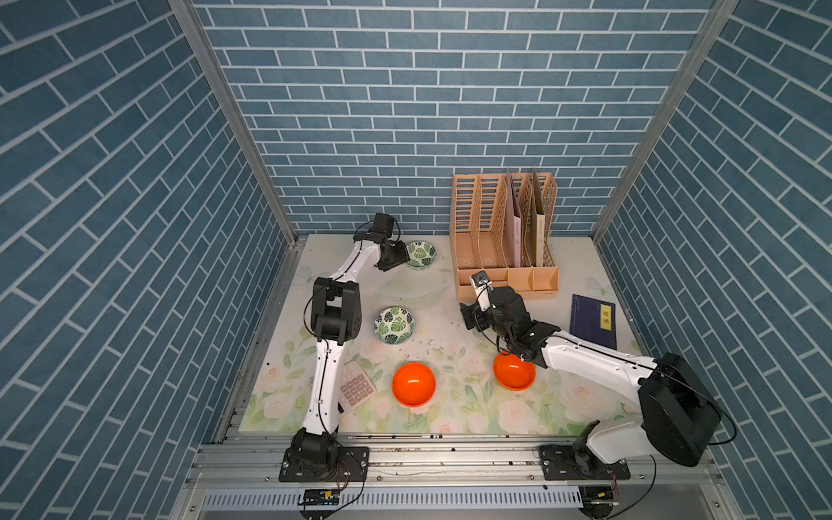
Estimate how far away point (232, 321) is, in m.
0.904
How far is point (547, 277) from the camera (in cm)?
108.1
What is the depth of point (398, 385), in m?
0.827
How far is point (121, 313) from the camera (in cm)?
57.7
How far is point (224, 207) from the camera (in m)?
0.861
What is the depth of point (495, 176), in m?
1.053
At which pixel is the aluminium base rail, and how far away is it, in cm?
(222, 489), 72.7 cm
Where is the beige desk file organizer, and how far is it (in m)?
(496, 220), 1.171 m
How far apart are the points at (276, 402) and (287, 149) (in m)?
0.739
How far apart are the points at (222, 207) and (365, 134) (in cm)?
44.1
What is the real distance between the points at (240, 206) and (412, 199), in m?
0.537
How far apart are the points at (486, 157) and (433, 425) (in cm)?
78.5
